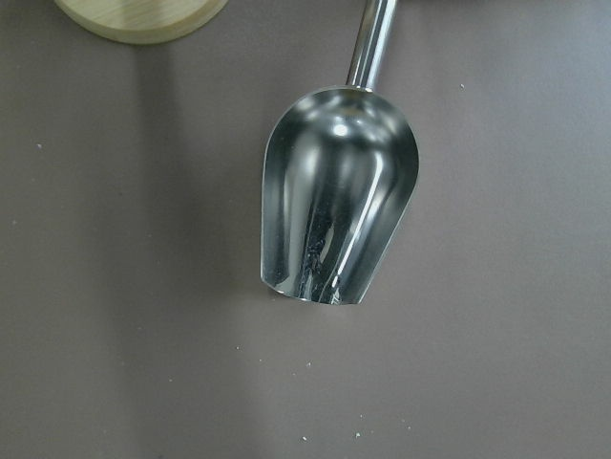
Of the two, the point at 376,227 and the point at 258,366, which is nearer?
the point at 376,227

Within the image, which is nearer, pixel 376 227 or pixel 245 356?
pixel 376 227

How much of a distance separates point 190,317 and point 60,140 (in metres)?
0.156

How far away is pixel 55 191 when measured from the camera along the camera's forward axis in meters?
0.313

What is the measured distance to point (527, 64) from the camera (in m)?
0.313

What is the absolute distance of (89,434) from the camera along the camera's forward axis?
1.053 feet

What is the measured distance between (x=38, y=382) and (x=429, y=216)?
30.6 centimetres

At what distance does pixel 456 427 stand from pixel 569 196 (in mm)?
187

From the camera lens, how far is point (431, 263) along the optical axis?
0.319 meters

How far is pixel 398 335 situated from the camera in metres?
0.321

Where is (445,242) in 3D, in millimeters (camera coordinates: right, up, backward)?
(100, -10, -318)

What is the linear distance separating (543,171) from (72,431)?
0.390 meters

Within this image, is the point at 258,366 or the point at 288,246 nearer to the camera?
the point at 288,246

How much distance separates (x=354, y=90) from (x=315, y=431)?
0.240 meters

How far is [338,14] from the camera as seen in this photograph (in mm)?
311

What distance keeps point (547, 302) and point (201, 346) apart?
0.253 meters

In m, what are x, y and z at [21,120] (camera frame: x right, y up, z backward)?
(-0.201, 0.075, -0.310)

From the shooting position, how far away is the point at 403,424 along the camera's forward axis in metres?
0.324

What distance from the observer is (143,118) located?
31.1 cm

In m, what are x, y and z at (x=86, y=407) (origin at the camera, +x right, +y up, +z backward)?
(-0.160, -0.130, -0.320)

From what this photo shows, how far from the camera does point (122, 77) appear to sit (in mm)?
310
